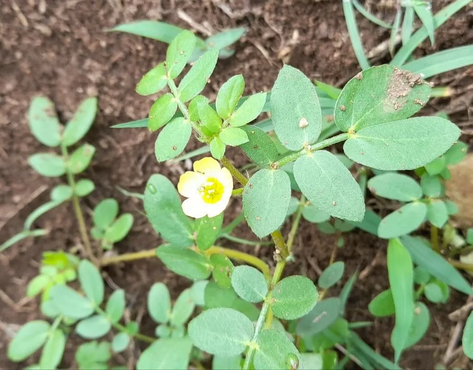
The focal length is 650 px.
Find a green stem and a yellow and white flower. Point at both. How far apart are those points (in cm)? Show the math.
Green stem: pixel (78, 210), depth ≈ 17.8 cm
Yellow and white flower: pixel (205, 188), depth ≈ 12.0 cm
Gap in the image plane ≈ 3.8 cm
Depth gap = 17.8 − 12.0 = 5.8 cm
Straight-line distance = √(gap in the image plane² + depth gap²) = √(3.8² + 5.8²) = 6.9 cm
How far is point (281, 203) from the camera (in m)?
0.109
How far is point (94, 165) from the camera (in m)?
0.177
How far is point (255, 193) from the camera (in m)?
0.110
